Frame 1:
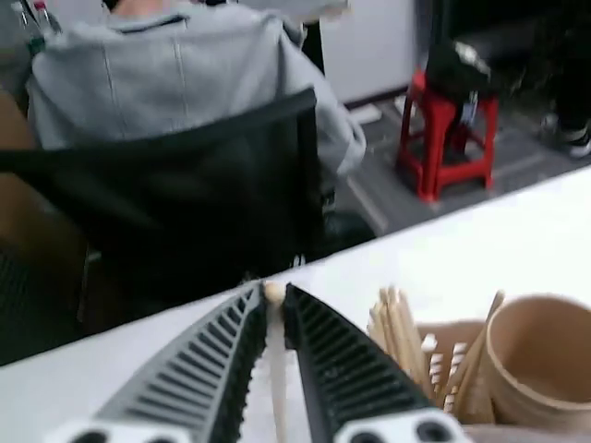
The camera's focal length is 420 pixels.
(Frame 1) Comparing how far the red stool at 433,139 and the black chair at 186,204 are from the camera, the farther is the red stool.
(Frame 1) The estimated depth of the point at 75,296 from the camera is 1.3 m.
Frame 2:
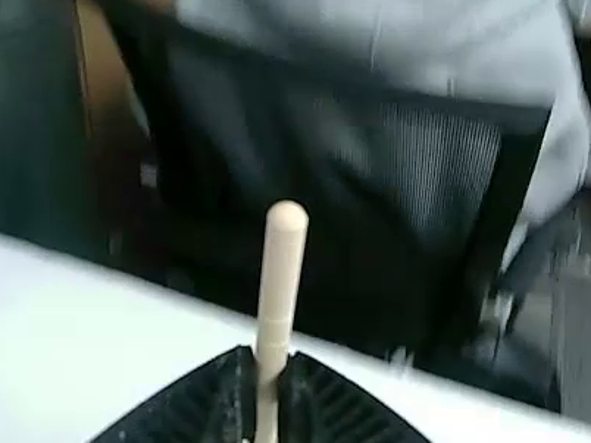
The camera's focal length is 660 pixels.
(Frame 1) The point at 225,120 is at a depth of 0.6 m.
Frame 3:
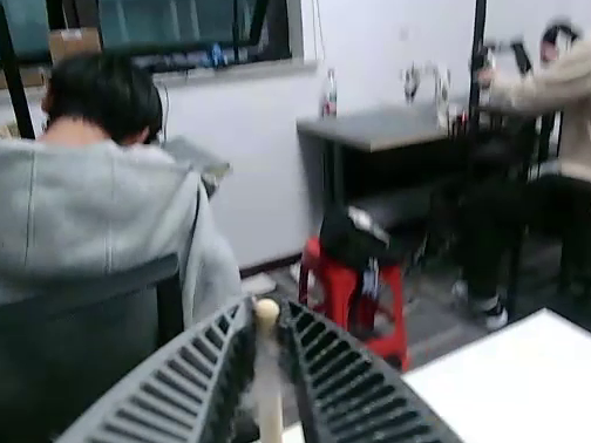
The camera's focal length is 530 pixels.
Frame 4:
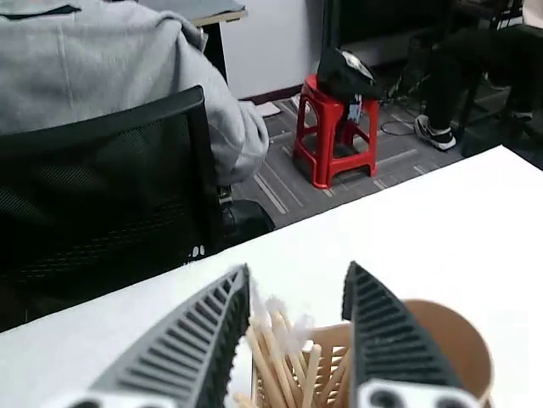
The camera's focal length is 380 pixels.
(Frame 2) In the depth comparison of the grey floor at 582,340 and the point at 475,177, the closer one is the point at 475,177.
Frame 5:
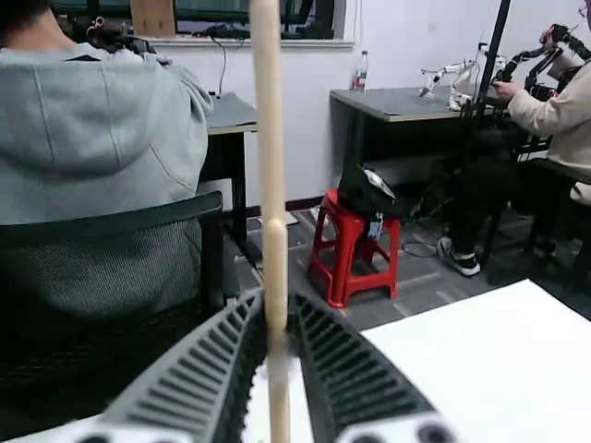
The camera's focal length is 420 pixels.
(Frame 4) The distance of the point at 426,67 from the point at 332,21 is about 0.6 m.
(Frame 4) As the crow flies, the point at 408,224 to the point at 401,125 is 1.7 m.
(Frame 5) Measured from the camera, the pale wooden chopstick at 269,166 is 0.1 m away.
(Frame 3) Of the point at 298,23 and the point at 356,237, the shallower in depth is the point at 356,237.
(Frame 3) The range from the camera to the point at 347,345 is 0.1 m.
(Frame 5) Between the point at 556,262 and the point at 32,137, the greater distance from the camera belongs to the point at 556,262.
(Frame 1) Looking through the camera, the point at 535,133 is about 1.9 m away.
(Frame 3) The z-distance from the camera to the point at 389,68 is 2.5 m.
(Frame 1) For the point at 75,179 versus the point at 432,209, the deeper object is the point at 432,209.
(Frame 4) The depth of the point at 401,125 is 2.1 m.
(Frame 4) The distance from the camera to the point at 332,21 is 2.0 m.
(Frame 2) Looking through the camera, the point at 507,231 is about 0.6 m away.
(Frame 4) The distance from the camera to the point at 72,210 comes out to 0.7 m.
